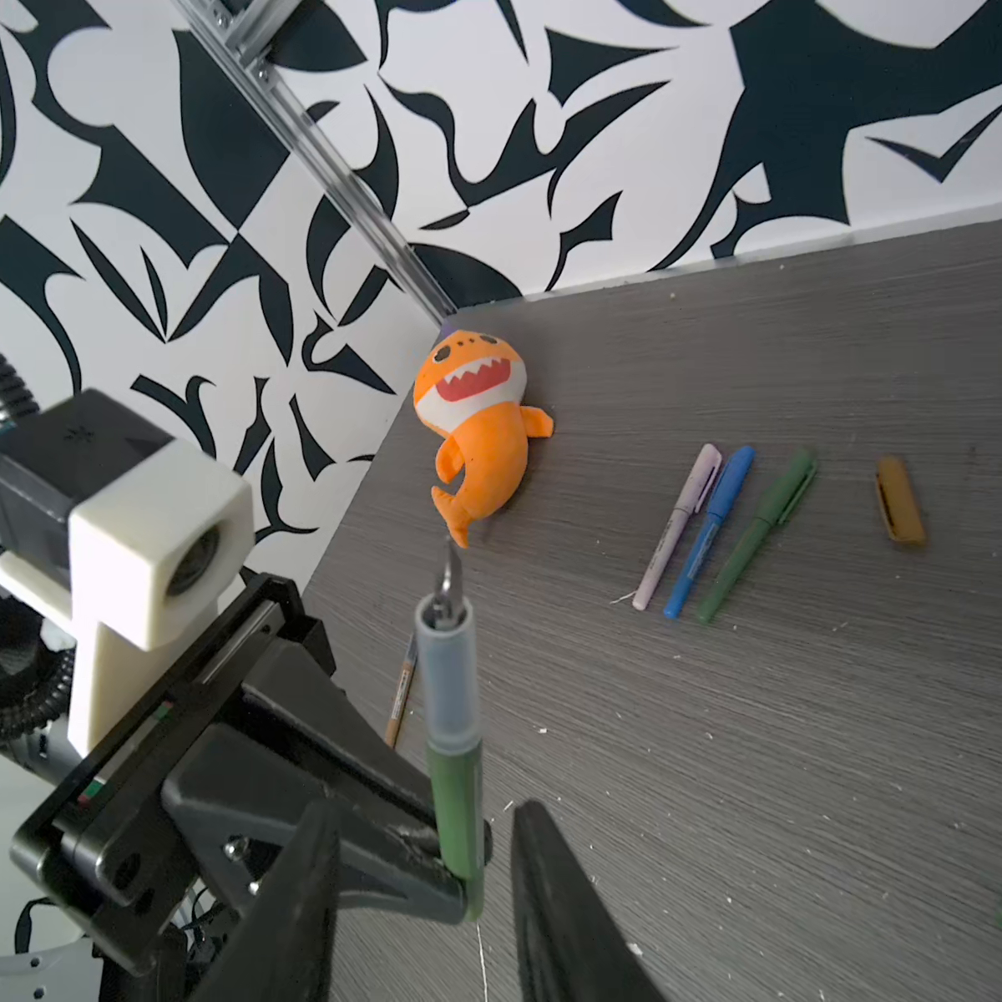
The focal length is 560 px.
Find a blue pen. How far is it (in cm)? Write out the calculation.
Pixel: (727, 488)
Opposite edges: (668, 617), (747, 446)
Span in pixels = sqrt((747 - 668)^2 + (617 - 446)^2) = 188 px
Actual span ≈ 13.9 cm
Depth = focal length * actual span / span in pixels = 560 * 13.9 / 188 = 41.4 cm
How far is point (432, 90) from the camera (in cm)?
59.6
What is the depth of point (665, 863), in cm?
34.3
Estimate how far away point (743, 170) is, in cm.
50.7
